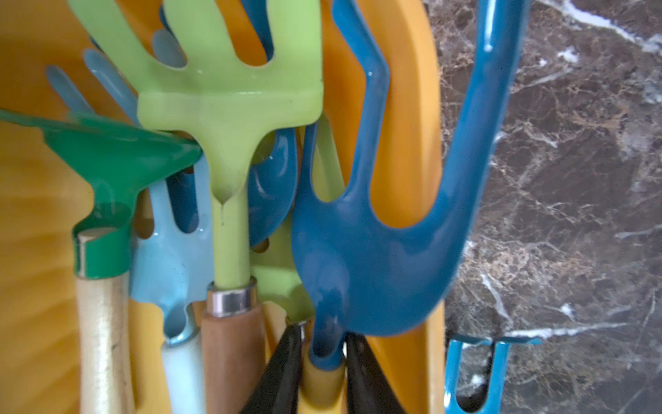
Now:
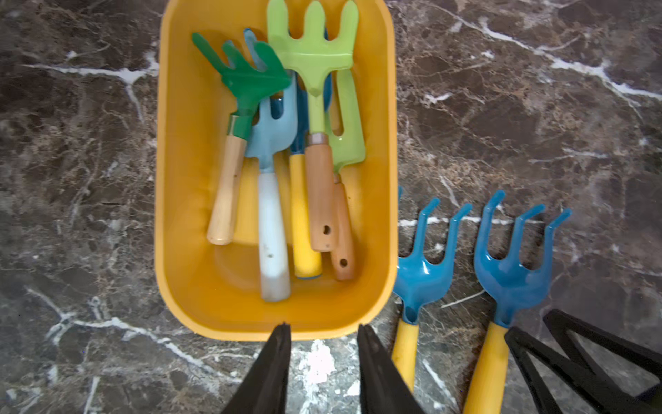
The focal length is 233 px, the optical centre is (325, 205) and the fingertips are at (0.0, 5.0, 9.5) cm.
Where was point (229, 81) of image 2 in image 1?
[65, 149]
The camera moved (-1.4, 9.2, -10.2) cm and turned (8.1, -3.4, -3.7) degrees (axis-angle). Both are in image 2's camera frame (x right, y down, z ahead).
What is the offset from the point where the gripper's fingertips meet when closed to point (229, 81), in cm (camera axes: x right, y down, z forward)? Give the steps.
Same point in image 1: (65, 149)
Lens distortion: small
Corrected for the turn = (65, 149) rotated by (-8.1, 3.4, 3.7) degrees = (103, 170)
Shift in x = 103 − 229 = -126 px
Pixels from centre = 103 − 325 = -222 px
Depth = (focal length × move right − pixels from centre × move ahead) / shift = (233 × (-1.4) − (-222) × (-10.2)) / (-126) = (-326.2 − 2264.4) / (-126) = -2590.6 / (-126) = 20.6 cm
Right of the camera ≈ -8.5 cm
Down from the camera ≈ -10.3 cm
Offset = (right, down, depth) − fingertips = (-8.5, -10.3, 20.6) − (0.0, 5.0, 9.5) = (-8.5, -15.3, 11.1) cm
Between the fingers? no
